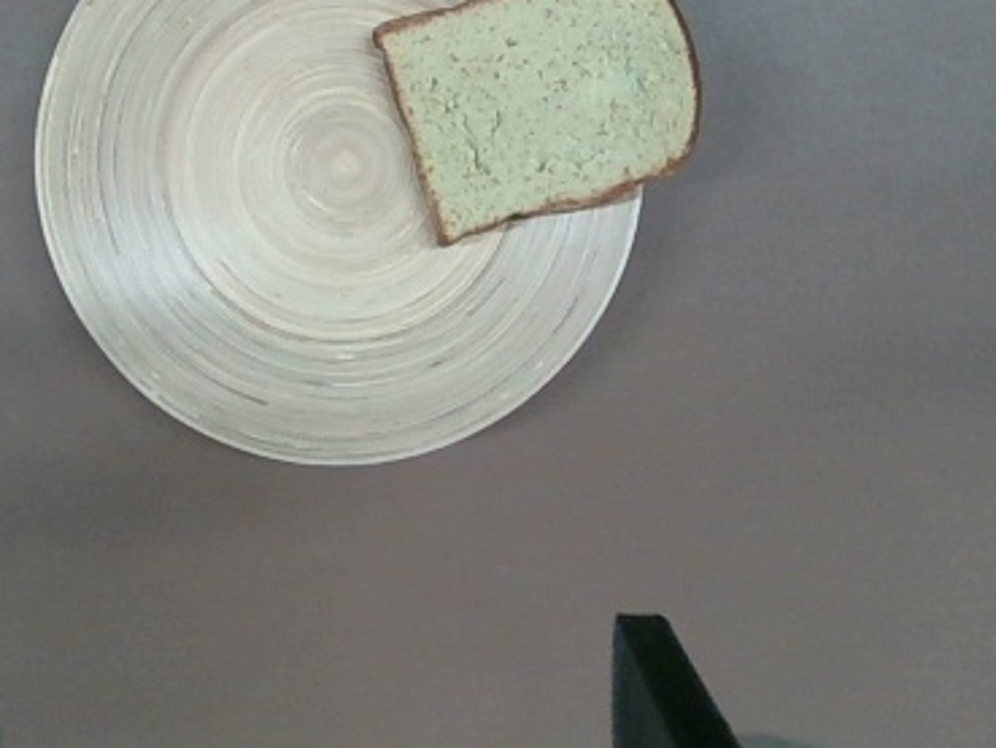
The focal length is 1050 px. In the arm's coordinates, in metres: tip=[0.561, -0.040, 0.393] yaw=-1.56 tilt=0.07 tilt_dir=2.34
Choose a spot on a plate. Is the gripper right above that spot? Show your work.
Plate: at (233, 206)
Going straight down, the gripper lands at: (395, 260)
Error right in the image ≈ -0.085 m
Error up in the image ≈ 0.030 m
Image right, in the arm's axes = (cos(yaw), sin(yaw)) = (cos(-1.56), sin(-1.56)) = (0.011, -1.000)
Image up, in the arm's axes = (-sin(yaw), cos(yaw)) = (1.000, 0.011)
Move = error right × image right + error up × image up = -0.085 × (0.011, -1.000) + 0.030 × (1.000, 0.011) = (0.029, 0.085) m
New position = tip + move = (0.561, -0.040) + (0.029, 0.085) = (0.590, 0.045) m
Distance to move = √(0.029² + 0.085²) = 0.090 m
Lined up (within 0.02 m)? 0.090 ≥ 0.02, so no
